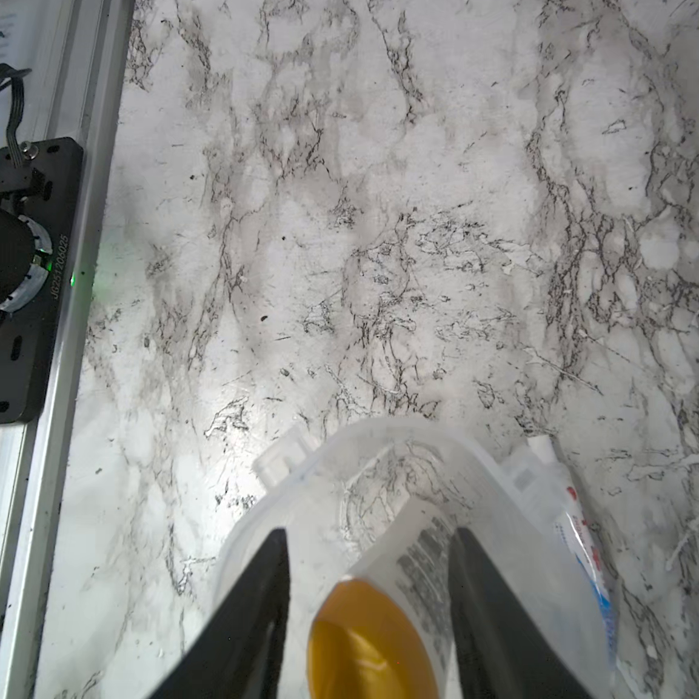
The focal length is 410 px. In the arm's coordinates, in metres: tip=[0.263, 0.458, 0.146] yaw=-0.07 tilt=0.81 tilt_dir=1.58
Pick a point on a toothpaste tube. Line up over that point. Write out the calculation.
Toothpaste tube: at (570, 525)
Going straight down, the gripper lands at: (395, 512)
Gap right in the image: about 0.087 m
Gap up in the image: about -0.004 m
Image right, in the arm's axes = (cos(yaw), sin(yaw)) = (cos(-0.07), sin(-0.07)) = (0.998, -0.070)
Image up, in the arm's axes = (-sin(yaw), cos(yaw)) = (0.070, 0.998)
Move = gap right * image right + gap up * image up = 0.087 * (0.998, -0.070) + (-0.004) * (0.070, 0.998) = (0.087, -0.010) m
Goal = tip + move = (0.263, 0.458) + (0.087, -0.010) = (0.350, 0.448) m
Distance to move = sqrt(0.087^2 + (-0.010)^2) = 0.088 m
Lined up already (within 0.02 m)? 0.088 >= 0.02, so no
